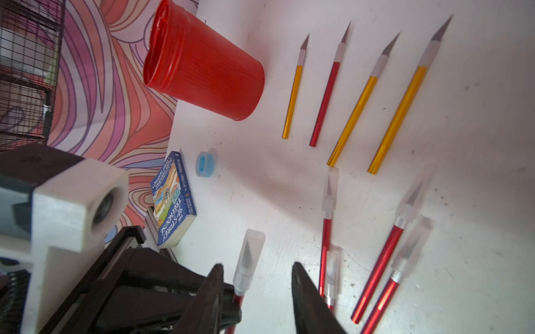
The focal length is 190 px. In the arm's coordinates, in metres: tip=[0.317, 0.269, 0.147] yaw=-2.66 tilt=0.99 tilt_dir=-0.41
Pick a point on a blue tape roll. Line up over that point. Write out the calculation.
Blue tape roll: pixel (206, 163)
Spot straight below the gripper: (352, 245)
Error right in the picture ≈ -0.267 m
Error up in the picture ≈ 0.127 m
Picture right, in the arm's axes = (cos(yaw), sin(yaw)) = (cos(-2.66), sin(-2.66)) = (-0.886, -0.463)
Picture up, in the arm's axes = (-sin(yaw), cos(yaw)) = (0.463, -0.886)
Move = error right × picture right + error up × picture up = -0.267 × (-0.886, -0.463) + 0.127 × (0.463, -0.886) = (0.295, 0.011) m
Target = tip + move = (0.317, 0.269) + (0.295, 0.011) = (0.612, 0.280) m
Length of the move = √(0.295² + 0.011²) = 0.295 m
Lined up before the move (within 0.02 m)? 0.295 ≥ 0.02, so no
